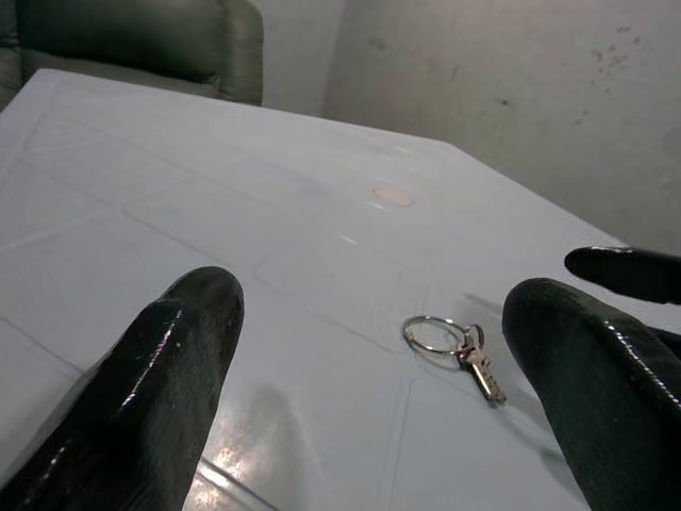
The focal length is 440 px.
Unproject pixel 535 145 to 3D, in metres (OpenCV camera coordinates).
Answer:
(0.438, -0.253, 1.006)

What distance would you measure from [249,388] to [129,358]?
5.50 inches

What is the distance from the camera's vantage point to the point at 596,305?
0.267ft

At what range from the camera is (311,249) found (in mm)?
333

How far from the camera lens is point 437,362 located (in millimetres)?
250

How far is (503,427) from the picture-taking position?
0.218 metres

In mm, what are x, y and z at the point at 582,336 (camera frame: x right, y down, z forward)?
(41, 15, 76)

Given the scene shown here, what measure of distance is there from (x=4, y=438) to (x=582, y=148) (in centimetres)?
104.0

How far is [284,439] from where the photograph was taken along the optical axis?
17.7 centimetres

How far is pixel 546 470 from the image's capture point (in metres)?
0.201

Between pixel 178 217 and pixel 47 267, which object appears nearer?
pixel 47 267

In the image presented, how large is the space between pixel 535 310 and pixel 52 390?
175mm

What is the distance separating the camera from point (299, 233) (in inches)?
13.88

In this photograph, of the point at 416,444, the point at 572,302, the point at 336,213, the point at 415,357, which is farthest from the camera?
the point at 336,213

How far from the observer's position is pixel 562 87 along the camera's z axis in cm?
95.9

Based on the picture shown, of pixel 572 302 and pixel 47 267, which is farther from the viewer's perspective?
pixel 47 267

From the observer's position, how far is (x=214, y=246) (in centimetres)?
29.7

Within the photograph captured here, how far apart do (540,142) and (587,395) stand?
1.046m

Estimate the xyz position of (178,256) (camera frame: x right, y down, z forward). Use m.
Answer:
(-0.107, 0.001, 0.274)

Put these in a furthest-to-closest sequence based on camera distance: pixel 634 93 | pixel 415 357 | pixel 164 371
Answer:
pixel 634 93
pixel 415 357
pixel 164 371

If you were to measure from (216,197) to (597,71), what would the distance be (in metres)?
0.895

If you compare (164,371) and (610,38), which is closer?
(164,371)

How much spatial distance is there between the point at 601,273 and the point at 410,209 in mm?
253
